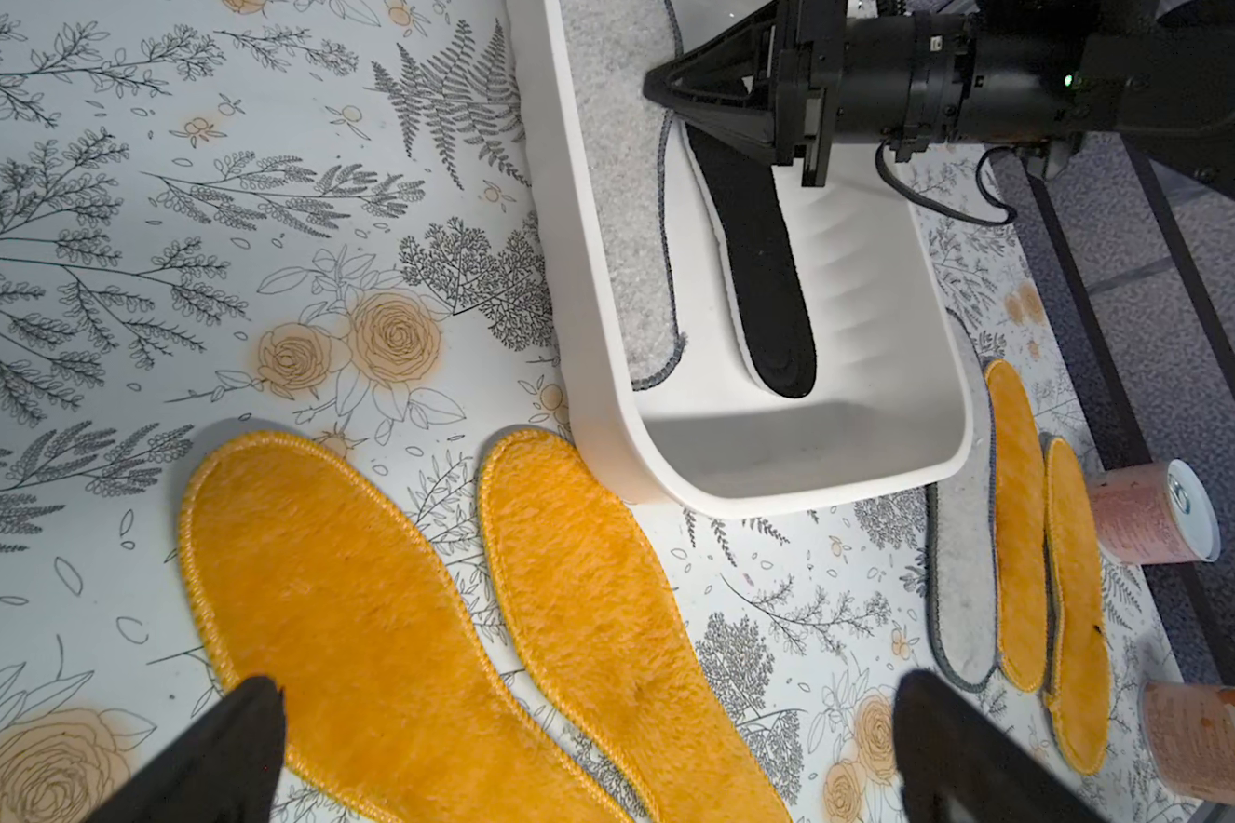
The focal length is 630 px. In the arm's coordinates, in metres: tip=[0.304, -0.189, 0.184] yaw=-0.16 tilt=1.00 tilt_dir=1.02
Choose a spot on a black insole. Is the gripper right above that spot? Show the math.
Black insole: pixel (759, 276)
Where the gripper would land: (350, 668)
Error right in the image: about 0.210 m
Error up in the image: about 0.200 m
Image right, in the arm's axes = (cos(yaw), sin(yaw)) = (cos(-0.16), sin(-0.16)) = (0.987, -0.159)
Image up, in the arm's axes = (-sin(yaw), cos(yaw)) = (0.159, 0.987)
Move = error right * image right + error up * image up = 0.210 * (0.987, -0.159) + 0.200 * (0.159, 0.987) = (0.239, 0.164) m
Target = tip + move = (0.304, -0.189) + (0.239, 0.164) = (0.543, -0.025) m
Length of the move = sqrt(0.239^2 + 0.164^2) = 0.290 m
Lined up (within 0.02 m)? 0.290 >= 0.02, so no
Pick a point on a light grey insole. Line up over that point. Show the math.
Light grey insole: pixel (619, 178)
Where the gripper would land: (350, 668)
Error right in the image: about 0.106 m
Error up in the image: about 0.225 m
Image right, in the arm's axes = (cos(yaw), sin(yaw)) = (cos(-0.16), sin(-0.16)) = (0.987, -0.159)
Image up, in the arm's axes = (-sin(yaw), cos(yaw)) = (0.159, 0.987)
Move = error right * image right + error up * image up = 0.106 * (0.987, -0.159) + 0.225 * (0.159, 0.987) = (0.140, 0.205) m
Target = tip + move = (0.304, -0.189) + (0.140, 0.205) = (0.444, 0.016) m
Length of the move = sqrt(0.140^2 + 0.205^2) = 0.248 m
Already lined up (within 0.02 m)? 0.248 >= 0.02, so no
